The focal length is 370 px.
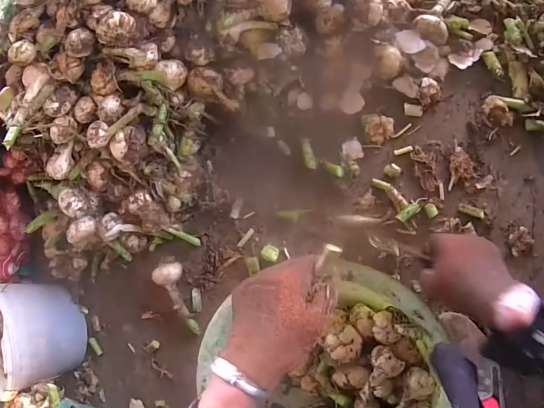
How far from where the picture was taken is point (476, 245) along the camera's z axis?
354mm

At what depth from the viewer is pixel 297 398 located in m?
0.53

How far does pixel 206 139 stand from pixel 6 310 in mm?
491

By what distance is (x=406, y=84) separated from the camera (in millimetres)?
538

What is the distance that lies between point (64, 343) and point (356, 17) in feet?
2.71

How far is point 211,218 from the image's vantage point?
25.08 inches

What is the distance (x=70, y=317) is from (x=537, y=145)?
0.94m

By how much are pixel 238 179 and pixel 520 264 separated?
465 mm

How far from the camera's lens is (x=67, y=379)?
74.6 centimetres

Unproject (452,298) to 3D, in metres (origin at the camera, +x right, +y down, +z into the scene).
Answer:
(0.179, 0.089, 0.330)

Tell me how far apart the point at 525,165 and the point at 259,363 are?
471mm

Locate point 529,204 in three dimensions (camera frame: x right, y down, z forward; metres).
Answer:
(0.374, -0.017, 0.454)

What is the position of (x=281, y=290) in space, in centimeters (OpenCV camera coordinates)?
(0.8, 7.0, 29.9)

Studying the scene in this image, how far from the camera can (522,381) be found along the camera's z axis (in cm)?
40.0

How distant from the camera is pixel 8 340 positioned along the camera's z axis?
52.2cm

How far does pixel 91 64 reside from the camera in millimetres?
534

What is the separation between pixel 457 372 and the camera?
26.9 cm
